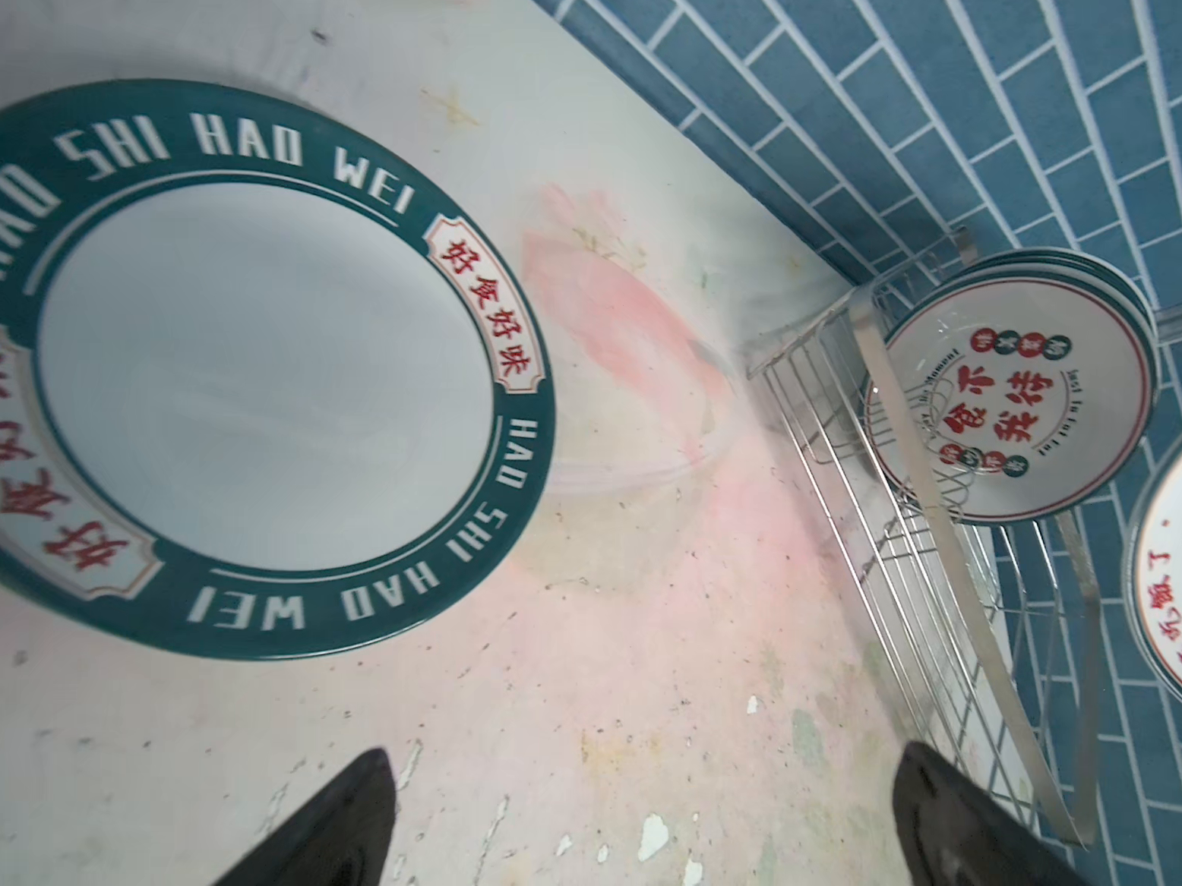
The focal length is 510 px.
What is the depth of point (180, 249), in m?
0.175
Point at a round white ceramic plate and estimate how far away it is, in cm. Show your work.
Pixel: (1022, 359)
Endpoints: (984, 277), (1083, 496)
Size in the image = √((1083 − 984)² + (496 − 277)²) = 240 px
True size ≈ 18.2 cm
Distance = focal length × true size ÷ size in the image = 510 × 18.2 ÷ 240 = 38.7 cm
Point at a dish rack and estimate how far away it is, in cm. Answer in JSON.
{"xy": [967, 707], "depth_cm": 52.7}
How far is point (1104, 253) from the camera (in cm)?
56.9
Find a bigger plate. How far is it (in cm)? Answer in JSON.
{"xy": [243, 397], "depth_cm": 18.4}
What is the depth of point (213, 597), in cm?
15.1
